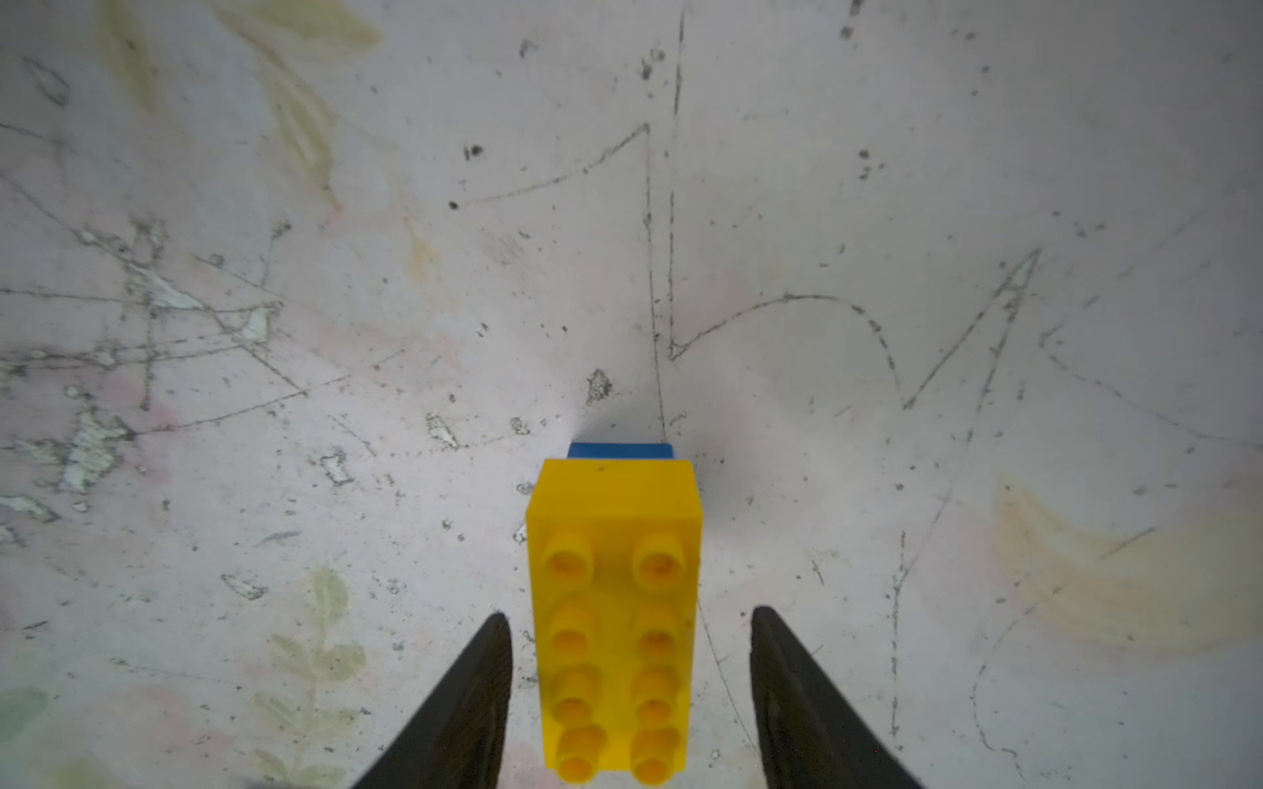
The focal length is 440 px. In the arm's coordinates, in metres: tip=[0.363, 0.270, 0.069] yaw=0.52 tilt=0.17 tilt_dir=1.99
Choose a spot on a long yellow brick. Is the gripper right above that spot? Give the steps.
Long yellow brick: at (619, 504)
Spot straight below the gripper: (628, 640)
Error right in the image ~ -0.002 m
Error up in the image ~ 0.032 m
Image right, in the arm's axes = (cos(yaw), sin(yaw)) = (cos(0.52), sin(0.52)) = (0.868, 0.497)
Image up, in the arm's axes = (-sin(yaw), cos(yaw)) = (-0.497, 0.868)
Move = error right * image right + error up * image up = -0.002 * (0.868, 0.497) + 0.032 * (-0.497, 0.868) = (-0.018, 0.027) m
New position = tip + move = (0.363, 0.270) + (-0.018, 0.027) = (0.345, 0.297) m
Length of the move = sqrt((-0.018)**2 + 0.027**2) = 0.032 m
Lined up (within 0.02 m)? 0.032 >= 0.02, so no
